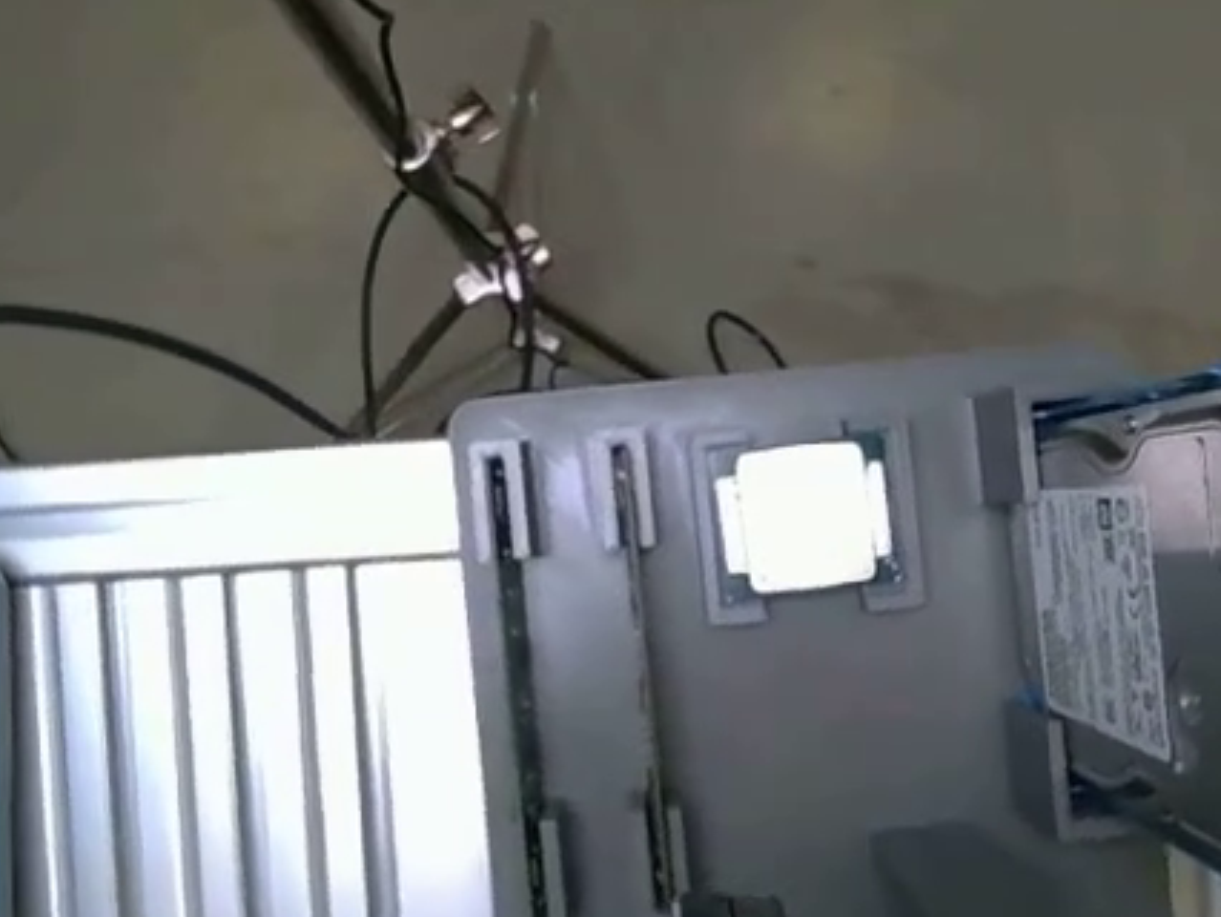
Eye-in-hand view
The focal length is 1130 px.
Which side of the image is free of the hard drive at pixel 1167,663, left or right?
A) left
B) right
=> A)
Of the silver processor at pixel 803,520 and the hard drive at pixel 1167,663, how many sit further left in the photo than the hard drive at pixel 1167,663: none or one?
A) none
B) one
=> B)
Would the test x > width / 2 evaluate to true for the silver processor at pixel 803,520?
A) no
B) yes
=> B)
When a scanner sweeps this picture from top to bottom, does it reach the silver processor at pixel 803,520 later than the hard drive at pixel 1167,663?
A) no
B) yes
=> A)
